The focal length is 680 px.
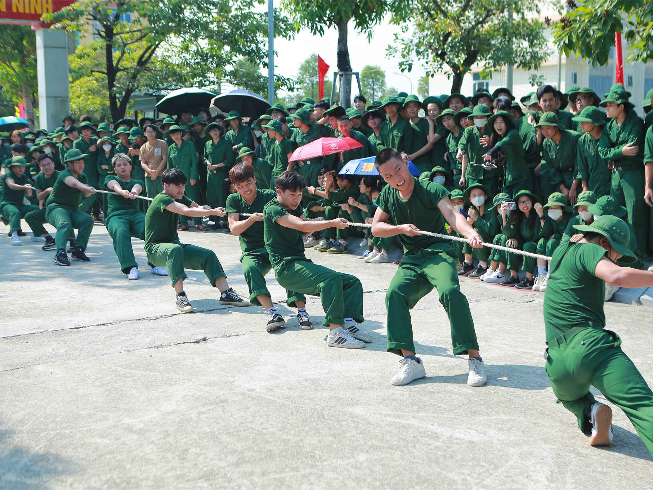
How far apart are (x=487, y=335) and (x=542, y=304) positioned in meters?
1.73

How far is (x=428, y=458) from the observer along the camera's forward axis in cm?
349

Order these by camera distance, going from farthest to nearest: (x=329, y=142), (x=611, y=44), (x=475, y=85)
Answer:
(x=475, y=85)
(x=329, y=142)
(x=611, y=44)

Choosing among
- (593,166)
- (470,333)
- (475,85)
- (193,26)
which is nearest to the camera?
(470,333)

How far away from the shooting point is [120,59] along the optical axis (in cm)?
2164

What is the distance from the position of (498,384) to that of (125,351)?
291cm

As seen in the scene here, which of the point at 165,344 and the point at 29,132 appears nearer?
the point at 165,344

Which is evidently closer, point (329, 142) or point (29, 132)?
point (329, 142)

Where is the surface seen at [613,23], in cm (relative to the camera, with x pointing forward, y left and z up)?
(658, -281, 217)

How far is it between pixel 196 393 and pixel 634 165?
19.4ft

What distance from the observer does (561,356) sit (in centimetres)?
363

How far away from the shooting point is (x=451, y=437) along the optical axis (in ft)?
12.2

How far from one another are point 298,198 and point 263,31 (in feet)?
51.4

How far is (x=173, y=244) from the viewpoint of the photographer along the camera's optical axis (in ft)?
24.4

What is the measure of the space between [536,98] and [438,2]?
11661 mm

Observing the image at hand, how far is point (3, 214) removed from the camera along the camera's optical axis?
1230 cm

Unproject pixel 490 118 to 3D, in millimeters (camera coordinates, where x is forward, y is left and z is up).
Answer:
(8679, -2105, 1626)

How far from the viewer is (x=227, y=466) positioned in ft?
11.2

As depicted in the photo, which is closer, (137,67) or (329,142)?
(329,142)

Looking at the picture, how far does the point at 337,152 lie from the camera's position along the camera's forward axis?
35.9ft

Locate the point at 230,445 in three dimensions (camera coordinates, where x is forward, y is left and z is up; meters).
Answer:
(3.66, 0.52, -1.08)

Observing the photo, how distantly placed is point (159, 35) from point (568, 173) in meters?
14.1

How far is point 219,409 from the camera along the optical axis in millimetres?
4177
